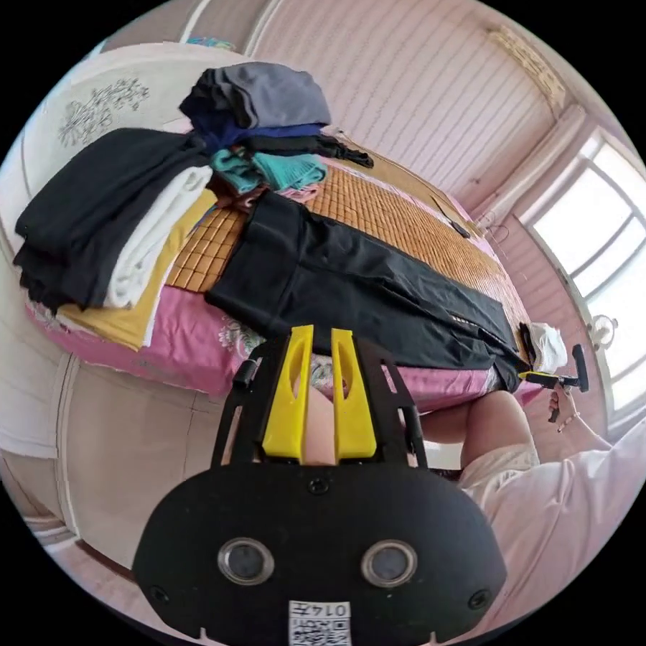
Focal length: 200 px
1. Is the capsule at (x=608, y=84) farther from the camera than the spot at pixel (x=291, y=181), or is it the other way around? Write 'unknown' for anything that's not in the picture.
unknown
2. Tell me: the spot at pixel (x=225, y=237) or the spot at pixel (x=418, y=273), which is nearer the camera?
spot at pixel (x=225, y=237)
3. Depth of the spot at pixel (x=394, y=245) from the viewer? I need it in mm.
788
